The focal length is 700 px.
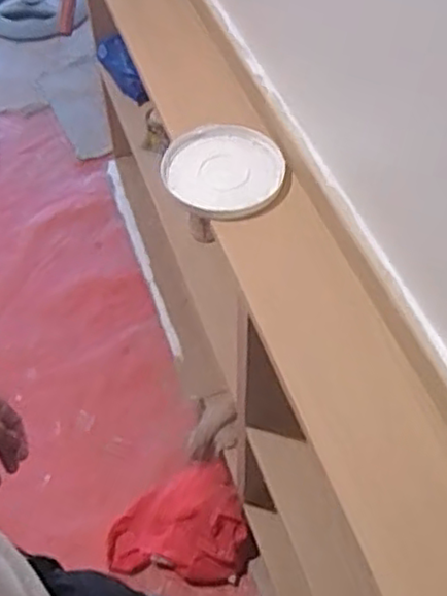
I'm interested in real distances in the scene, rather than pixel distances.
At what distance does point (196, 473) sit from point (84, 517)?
0.809 feet

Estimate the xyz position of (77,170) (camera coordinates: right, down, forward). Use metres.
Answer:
(-0.442, -0.387, 2.107)

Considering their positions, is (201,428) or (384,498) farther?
(201,428)

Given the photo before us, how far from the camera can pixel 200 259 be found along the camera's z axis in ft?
4.59

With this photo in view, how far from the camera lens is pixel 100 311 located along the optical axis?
1808 millimetres

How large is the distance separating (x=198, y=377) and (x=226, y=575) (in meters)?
0.39

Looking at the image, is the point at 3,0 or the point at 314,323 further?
the point at 3,0

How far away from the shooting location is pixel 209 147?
1008 millimetres

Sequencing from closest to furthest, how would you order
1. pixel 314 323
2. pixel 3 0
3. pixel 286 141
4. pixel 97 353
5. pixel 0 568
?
pixel 0 568 → pixel 314 323 → pixel 286 141 → pixel 97 353 → pixel 3 0

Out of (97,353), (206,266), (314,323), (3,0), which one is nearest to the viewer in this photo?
(314,323)

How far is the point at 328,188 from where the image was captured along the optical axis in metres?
0.91

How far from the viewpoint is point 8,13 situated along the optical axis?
248.3 cm

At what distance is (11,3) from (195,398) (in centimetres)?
173.9

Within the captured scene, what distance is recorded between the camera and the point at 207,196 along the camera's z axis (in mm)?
949

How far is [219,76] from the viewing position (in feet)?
3.80

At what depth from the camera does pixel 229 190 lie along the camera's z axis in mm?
962

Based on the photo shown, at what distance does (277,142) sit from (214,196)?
0.445ft

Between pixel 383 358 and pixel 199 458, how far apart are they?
0.80 meters

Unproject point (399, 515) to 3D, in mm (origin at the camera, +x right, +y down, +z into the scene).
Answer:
(175, 214, 718)

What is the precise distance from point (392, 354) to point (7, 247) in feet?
4.57

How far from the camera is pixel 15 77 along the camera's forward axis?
7.754 ft

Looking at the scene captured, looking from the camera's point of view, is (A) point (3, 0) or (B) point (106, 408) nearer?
(B) point (106, 408)

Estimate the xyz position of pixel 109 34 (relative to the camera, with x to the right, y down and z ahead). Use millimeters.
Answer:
(-264, -609, 1573)
